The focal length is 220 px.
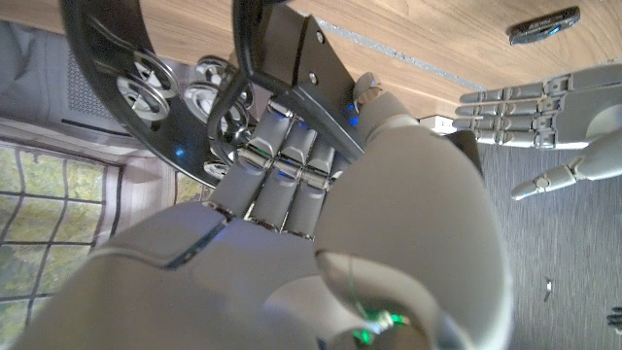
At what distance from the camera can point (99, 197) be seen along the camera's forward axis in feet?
1.323

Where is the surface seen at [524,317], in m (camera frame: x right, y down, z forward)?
(1.535, 0.914, 1.580)

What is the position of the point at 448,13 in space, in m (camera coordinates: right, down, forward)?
(0.197, -0.230, 0.317)

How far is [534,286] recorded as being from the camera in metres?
1.549

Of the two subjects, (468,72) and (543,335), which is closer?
(468,72)

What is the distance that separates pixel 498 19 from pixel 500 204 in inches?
73.93

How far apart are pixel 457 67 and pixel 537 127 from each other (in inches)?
9.58

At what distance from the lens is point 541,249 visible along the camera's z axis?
152.5 centimetres

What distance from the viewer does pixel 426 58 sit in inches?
17.23

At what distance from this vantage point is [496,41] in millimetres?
377

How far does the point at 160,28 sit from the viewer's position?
369mm

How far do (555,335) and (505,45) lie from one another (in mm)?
2053

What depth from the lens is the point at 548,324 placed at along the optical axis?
1485 mm

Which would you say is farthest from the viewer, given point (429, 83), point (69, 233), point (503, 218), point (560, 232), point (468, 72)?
point (503, 218)

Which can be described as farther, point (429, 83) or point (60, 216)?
point (429, 83)

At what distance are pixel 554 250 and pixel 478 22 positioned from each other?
1.913 m

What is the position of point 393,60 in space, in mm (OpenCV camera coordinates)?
(163, -234, 448)

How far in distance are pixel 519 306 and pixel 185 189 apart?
2.293 m

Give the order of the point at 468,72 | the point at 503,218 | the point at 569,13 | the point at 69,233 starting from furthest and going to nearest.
the point at 503,218 > the point at 468,72 > the point at 69,233 > the point at 569,13

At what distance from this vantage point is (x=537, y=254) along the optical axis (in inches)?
60.58

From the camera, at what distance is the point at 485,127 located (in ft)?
1.073

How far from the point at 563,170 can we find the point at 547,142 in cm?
4.3

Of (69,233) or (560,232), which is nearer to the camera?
(69,233)
